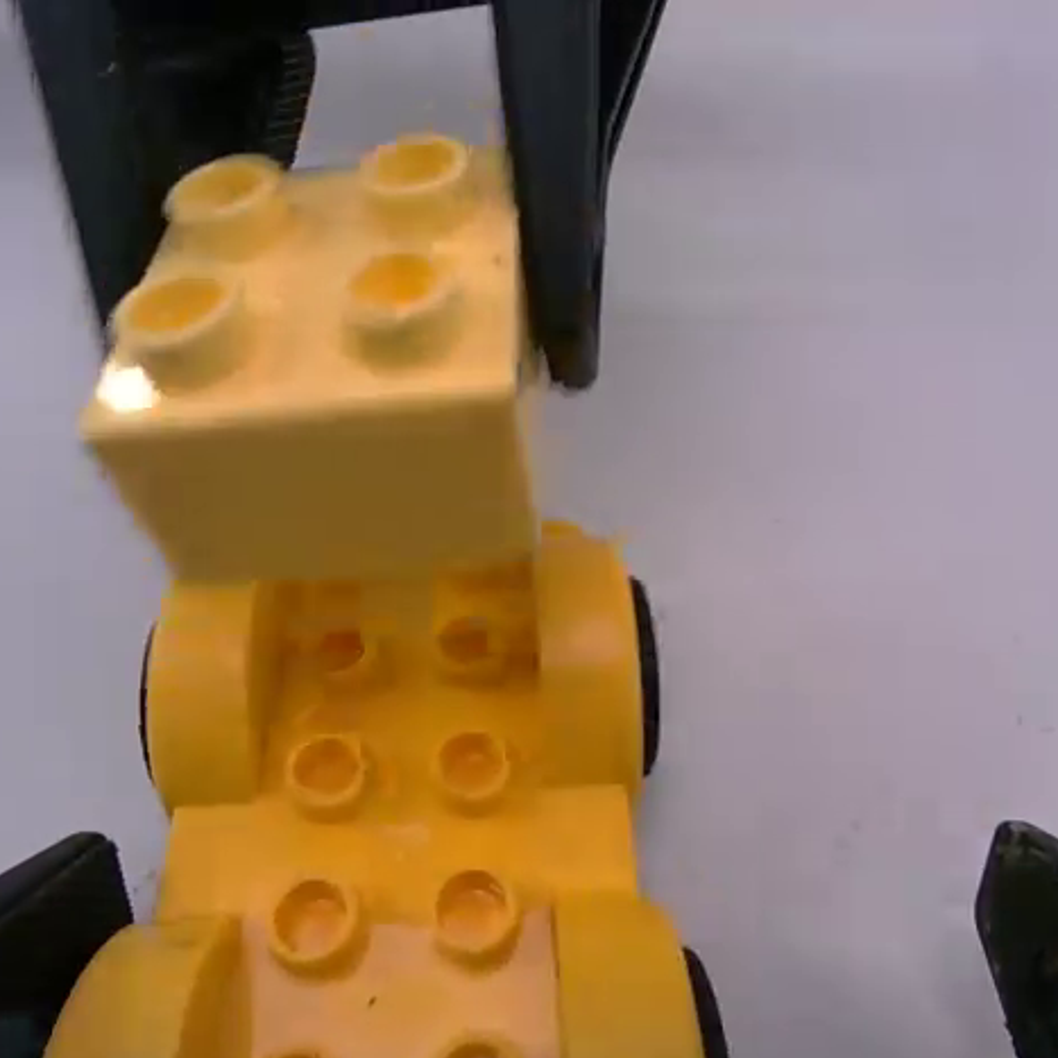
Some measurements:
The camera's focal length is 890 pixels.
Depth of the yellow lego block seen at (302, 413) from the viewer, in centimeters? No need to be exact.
roughly 6 centimeters
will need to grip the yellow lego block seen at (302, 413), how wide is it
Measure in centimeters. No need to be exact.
roughly 3 centimeters
